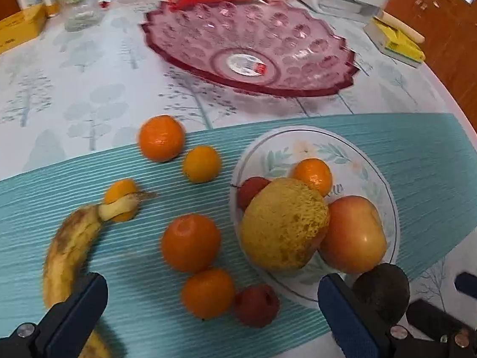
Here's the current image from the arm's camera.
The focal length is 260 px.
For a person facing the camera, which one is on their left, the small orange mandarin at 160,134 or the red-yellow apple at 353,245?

The red-yellow apple

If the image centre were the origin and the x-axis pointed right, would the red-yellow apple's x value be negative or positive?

Positive

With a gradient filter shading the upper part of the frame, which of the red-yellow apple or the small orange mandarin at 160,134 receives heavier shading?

The small orange mandarin

